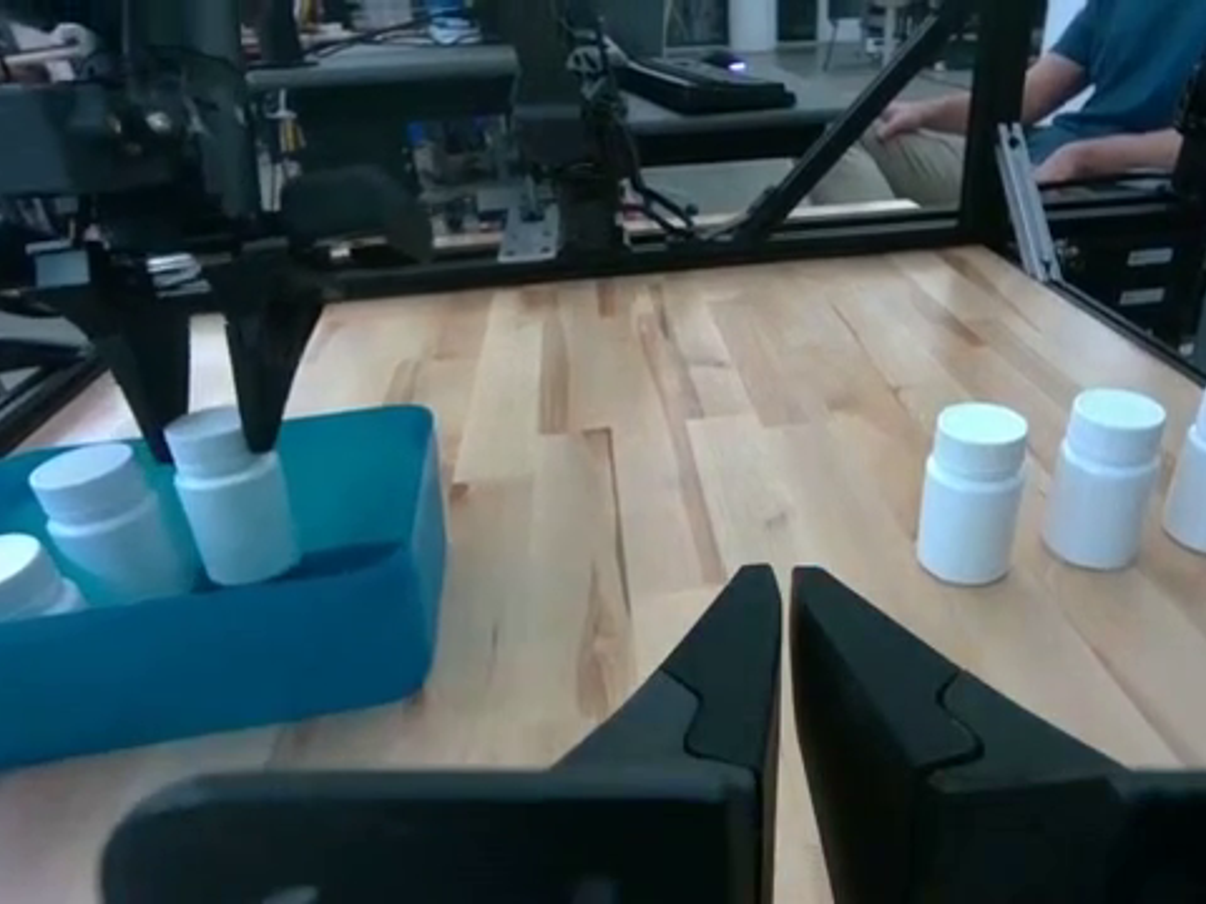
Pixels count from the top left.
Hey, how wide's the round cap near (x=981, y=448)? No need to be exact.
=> 34 mm
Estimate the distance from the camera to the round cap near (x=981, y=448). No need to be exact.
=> 319 mm
